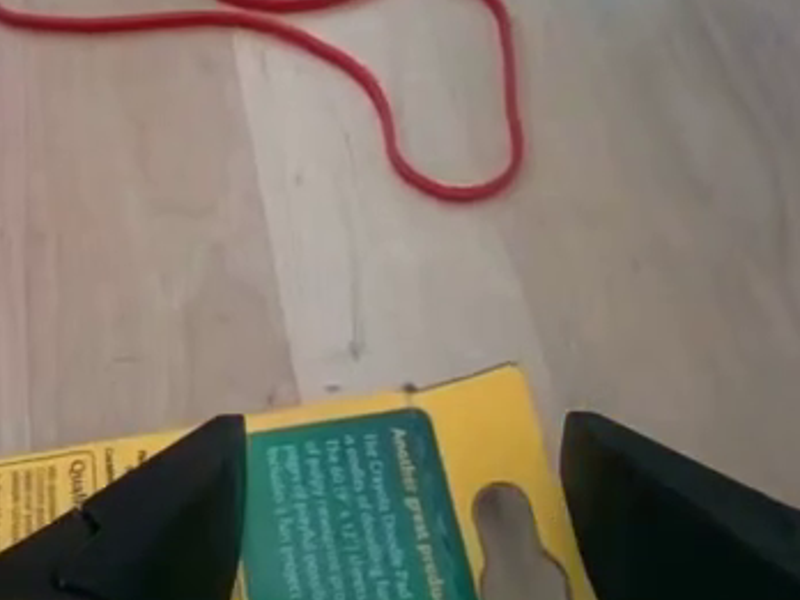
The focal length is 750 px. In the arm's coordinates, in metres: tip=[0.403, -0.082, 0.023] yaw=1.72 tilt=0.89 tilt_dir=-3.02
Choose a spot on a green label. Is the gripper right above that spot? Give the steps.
Green label: pixel (350, 532)
Going straight down, the gripper lands at: (392, 468)
Offset right in the picture ≈ -0.007 m
Offset up in the picture ≈ -0.010 m
Picture right, in the arm's axes = (cos(yaw), sin(yaw)) = (cos(1.72), sin(1.72)) = (-0.149, 0.989)
Picture up, in the arm's axes = (-sin(yaw), cos(yaw)) = (-0.989, -0.149)
Move = offset right × picture right + offset up × picture up = -0.007 × (-0.149, 0.989) + (-0.010) × (-0.989, -0.149) = (0.011, -0.005) m
Goal = tip + move = (0.403, -0.082) + (0.011, -0.005) = (0.414, -0.087) m
Distance to move = √(0.011² + (-0.005)²) = 0.012 m
Lined up (within 0.02 m)? 0.012 < 0.02, so yes
